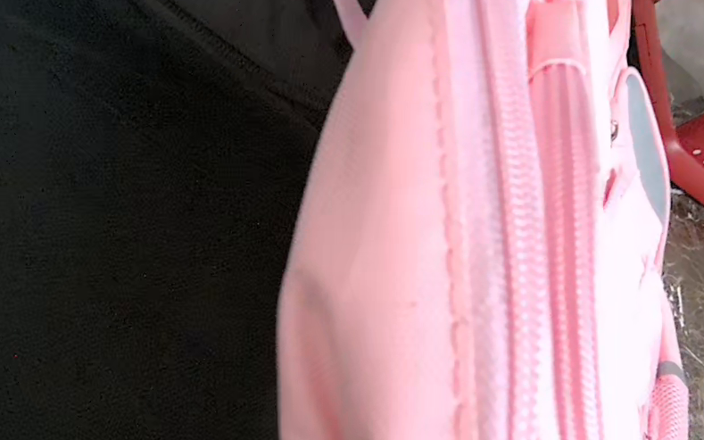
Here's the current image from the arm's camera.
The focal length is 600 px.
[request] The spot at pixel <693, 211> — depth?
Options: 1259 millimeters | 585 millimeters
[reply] 585 millimeters
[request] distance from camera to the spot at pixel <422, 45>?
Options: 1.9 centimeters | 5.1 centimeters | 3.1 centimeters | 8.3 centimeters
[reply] 8.3 centimeters
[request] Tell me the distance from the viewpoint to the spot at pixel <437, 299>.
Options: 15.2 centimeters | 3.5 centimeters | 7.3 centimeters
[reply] 7.3 centimeters
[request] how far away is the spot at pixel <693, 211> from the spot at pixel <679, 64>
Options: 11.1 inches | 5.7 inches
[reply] 5.7 inches
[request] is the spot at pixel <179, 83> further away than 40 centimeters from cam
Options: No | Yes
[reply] No
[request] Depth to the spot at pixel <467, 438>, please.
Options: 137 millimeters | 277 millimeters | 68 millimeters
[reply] 68 millimeters
